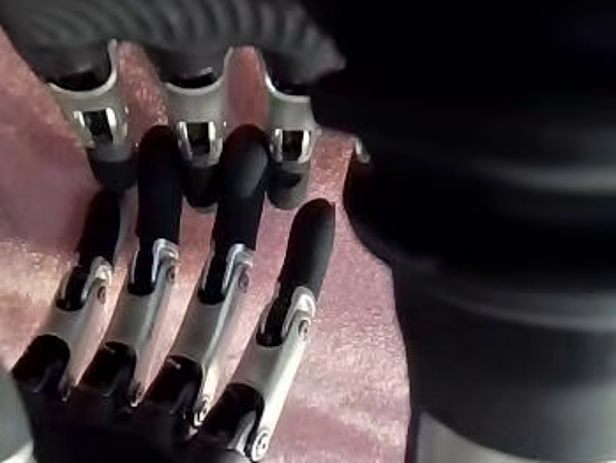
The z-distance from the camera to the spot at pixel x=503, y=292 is 5.7 cm.
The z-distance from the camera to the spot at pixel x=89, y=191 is 17.3 cm.
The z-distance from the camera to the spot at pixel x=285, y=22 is 8.5 cm.
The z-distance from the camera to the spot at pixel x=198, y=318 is 15.4 cm.
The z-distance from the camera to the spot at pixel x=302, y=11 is 7.9 cm.
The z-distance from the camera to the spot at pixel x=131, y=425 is 13.3 cm.
